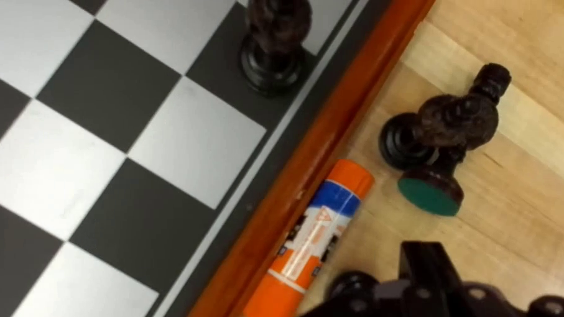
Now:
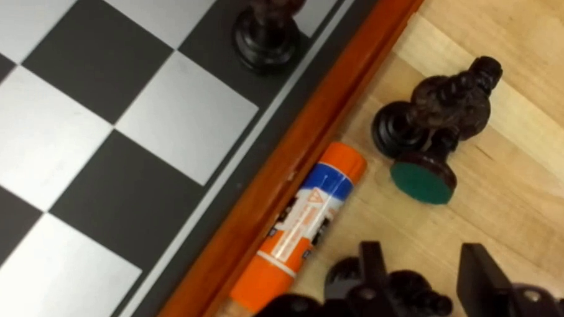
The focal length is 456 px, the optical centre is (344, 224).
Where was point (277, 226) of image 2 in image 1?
[286, 245]
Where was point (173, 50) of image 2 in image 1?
[181, 75]
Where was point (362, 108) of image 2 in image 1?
[369, 121]
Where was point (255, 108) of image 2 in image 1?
[263, 130]
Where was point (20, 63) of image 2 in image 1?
[35, 97]
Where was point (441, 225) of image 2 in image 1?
[449, 234]
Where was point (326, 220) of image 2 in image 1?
[335, 237]
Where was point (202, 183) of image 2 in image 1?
[213, 206]
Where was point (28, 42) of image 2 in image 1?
[41, 76]
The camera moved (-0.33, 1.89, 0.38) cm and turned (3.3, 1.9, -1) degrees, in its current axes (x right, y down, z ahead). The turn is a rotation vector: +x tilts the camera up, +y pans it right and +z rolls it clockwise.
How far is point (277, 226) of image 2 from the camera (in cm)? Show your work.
In image 1: (286, 245)
Lens distortion: small
Corrected for the turn = (286, 245) rotated by (-3.3, -1.9, 1) degrees = (270, 270)
Disparity in y = 270 - 226 = 44 px
Pixels from centre = 270 - 224 = 46 px
Depth = (focal length * move down - pixels from centre * move ahead) / disparity = (456 * 1.89 - 46 * 0.38) / 44 = (861.84 - 17.48) / 44 = 844.36 / 44 = 19.2 cm
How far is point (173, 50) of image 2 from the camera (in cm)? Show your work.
In image 1: (181, 75)
Lens distortion: small
Corrected for the turn = (181, 75) rotated by (-3.3, -1.9, 1) degrees = (169, 99)
Disparity in y = 99 - 50 = 49 px
Pixels from centre = 99 - 224 = -125 px
Depth = (focal length * move down - pixels from centre * move ahead) / disparity = (456 * 1.89 - (-125) * 0.38) / 49 = (861.84 - (-47.5)) / 49 = 909.34 / 49 = 18.6 cm
